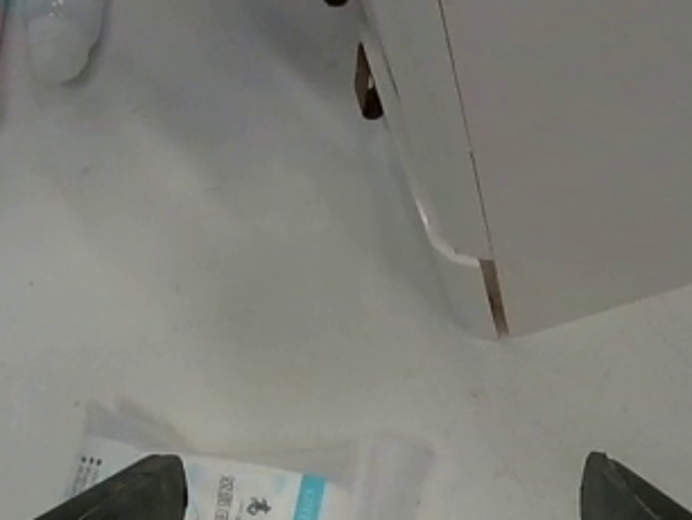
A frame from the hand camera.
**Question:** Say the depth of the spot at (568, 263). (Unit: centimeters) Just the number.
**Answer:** 37.3

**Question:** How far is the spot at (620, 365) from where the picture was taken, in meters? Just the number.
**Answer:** 0.399

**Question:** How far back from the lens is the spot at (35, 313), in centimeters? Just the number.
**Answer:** 49.4

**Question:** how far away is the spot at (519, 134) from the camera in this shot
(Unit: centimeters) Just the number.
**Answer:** 29.7

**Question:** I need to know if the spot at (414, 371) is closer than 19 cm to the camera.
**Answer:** No.

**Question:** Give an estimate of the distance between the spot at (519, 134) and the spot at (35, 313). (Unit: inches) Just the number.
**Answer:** 12.1

